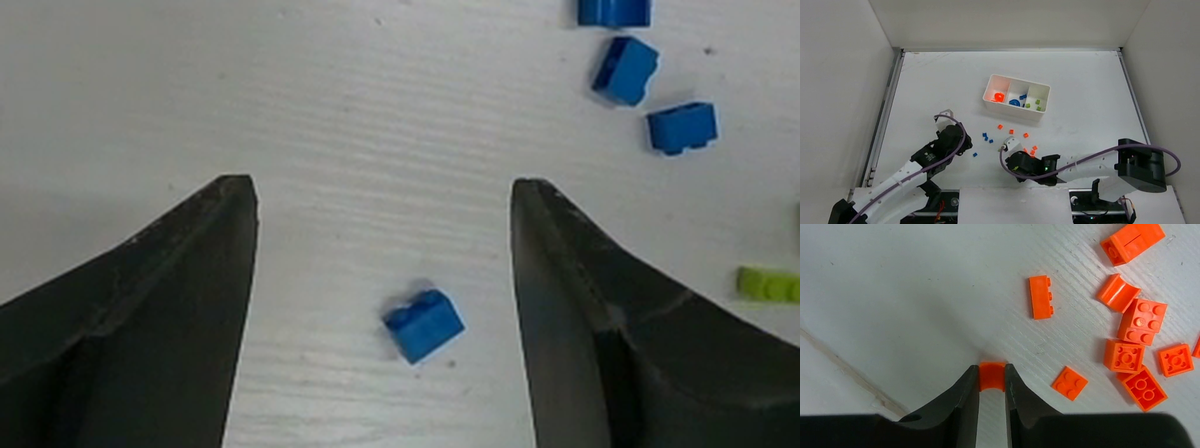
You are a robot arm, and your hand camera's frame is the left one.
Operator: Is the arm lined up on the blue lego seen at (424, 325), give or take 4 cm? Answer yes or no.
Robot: No.
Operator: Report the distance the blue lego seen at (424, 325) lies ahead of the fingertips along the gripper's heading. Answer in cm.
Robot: Roughly 1.2 cm.
